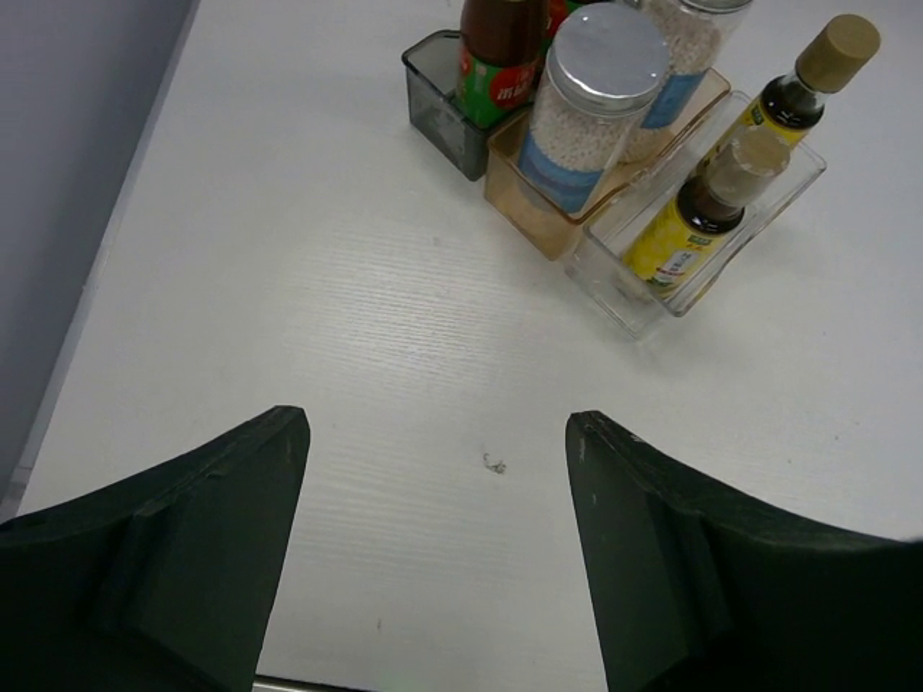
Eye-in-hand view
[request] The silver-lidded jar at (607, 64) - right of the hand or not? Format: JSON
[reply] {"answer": true}
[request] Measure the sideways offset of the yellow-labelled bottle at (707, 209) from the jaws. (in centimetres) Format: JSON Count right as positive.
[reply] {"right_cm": 13.2}
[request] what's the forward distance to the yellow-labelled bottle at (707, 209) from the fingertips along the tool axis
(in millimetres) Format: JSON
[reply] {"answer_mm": 156}
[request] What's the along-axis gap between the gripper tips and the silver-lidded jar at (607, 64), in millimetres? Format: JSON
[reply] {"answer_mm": 188}
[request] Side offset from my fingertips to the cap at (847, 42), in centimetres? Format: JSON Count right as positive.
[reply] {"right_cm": 19.7}
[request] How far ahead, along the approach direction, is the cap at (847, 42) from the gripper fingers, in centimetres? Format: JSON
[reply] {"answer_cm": 21.2}
